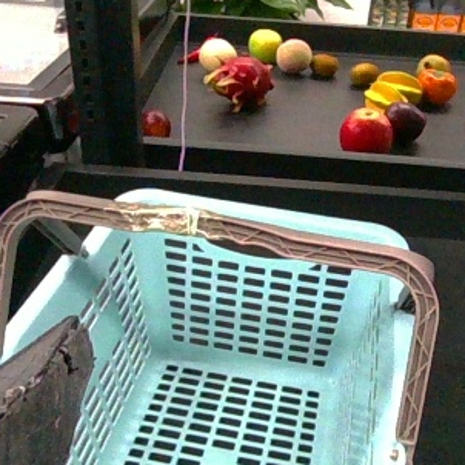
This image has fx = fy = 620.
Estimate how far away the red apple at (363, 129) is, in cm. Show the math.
Physical size ≈ 9.1 cm
Edge pixels: (341, 128), (392, 131)
Size in the image = √((392 - 341)² + (131 - 128)²) = 51 px
Distance from the camera = focal length · physical size / size in the image = 620 · 9.1 / 51 = 110.6 cm
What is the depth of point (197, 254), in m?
0.62
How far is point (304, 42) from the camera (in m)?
1.45
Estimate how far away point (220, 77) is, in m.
1.23
